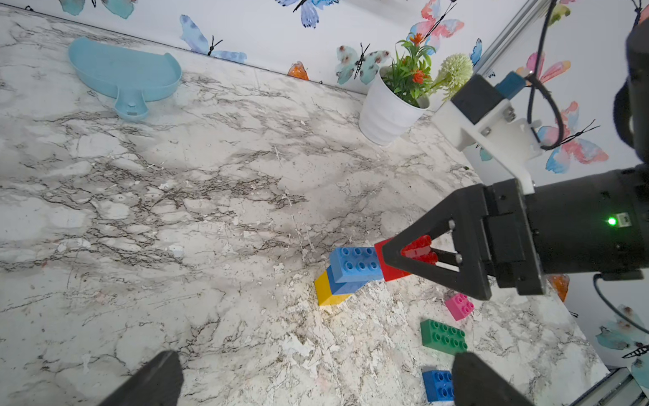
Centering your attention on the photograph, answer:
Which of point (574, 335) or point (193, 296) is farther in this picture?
point (574, 335)

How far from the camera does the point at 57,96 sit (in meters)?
0.366

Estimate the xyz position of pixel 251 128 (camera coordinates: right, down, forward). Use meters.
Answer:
(-0.130, -0.122, 0.492)

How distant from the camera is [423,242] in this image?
0.740 ft

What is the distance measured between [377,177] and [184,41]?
1.548 feet

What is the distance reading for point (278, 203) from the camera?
42.7 centimetres

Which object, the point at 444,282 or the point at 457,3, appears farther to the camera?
the point at 457,3

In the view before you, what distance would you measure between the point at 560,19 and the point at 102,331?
1021 mm

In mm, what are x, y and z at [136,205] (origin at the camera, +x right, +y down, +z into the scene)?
(-229, 3, 334)

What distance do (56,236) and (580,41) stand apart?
3.290 feet

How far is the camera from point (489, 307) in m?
0.503

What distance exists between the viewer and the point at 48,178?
30.7 centimetres

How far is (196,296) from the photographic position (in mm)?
308

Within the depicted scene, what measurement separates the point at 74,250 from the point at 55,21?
396mm

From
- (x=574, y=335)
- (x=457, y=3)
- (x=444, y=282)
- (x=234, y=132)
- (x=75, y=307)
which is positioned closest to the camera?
(x=444, y=282)

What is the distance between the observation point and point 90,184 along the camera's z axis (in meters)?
0.323

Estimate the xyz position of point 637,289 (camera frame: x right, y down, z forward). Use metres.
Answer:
(0.603, 0.155, 0.563)

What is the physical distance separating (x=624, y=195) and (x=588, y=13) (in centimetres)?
76.2

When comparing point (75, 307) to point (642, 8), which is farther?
point (642, 8)

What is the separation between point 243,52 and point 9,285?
0.547 metres

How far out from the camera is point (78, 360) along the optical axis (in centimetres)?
23.9

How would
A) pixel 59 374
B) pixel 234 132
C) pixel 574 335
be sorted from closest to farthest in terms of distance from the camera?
pixel 59 374, pixel 234 132, pixel 574 335

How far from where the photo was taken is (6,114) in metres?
0.325
